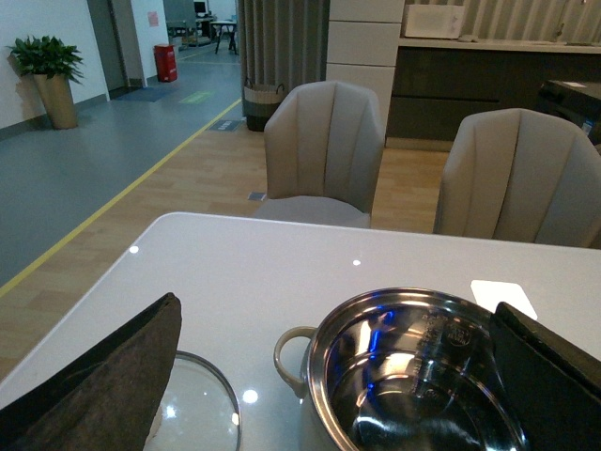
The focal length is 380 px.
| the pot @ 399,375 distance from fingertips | 14.7 in. |
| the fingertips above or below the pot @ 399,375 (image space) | Above. |
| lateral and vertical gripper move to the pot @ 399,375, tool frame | Right: 4.2 in, then down: 11.4 in. |
